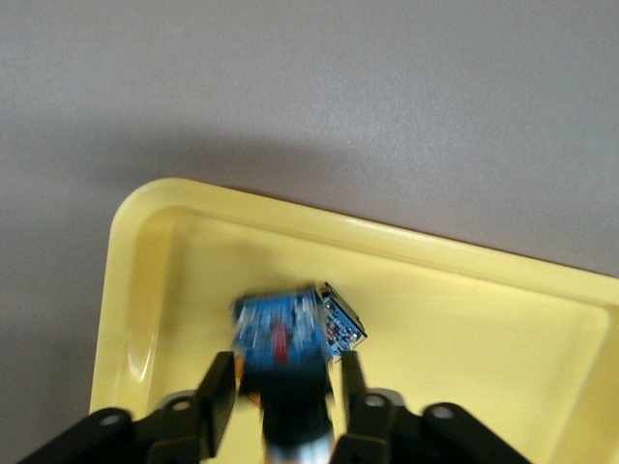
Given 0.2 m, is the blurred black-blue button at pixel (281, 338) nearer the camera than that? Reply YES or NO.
YES
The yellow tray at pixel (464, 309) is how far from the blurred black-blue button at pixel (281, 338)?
0.141 m
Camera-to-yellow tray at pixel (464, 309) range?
0.239 m
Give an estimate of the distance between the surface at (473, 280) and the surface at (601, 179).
0.095 m
